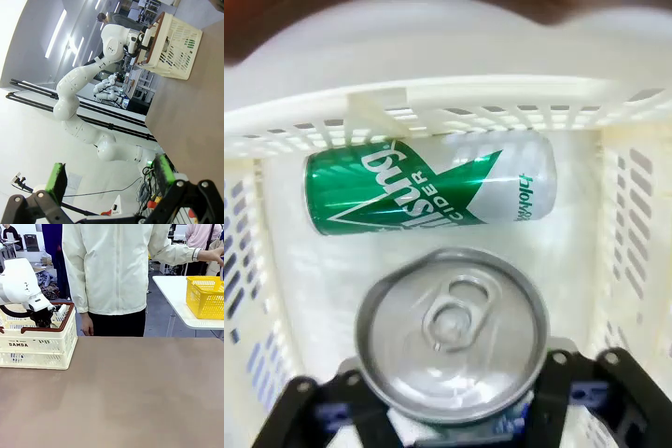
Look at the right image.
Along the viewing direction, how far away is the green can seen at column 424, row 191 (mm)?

168 mm.

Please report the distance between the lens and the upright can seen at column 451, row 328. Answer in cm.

10.4 cm.

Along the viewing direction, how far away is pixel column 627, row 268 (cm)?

17.7 cm.

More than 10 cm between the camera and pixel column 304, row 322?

Yes.

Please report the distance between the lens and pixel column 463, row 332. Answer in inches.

4.1 in.

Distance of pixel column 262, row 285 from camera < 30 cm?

Yes.

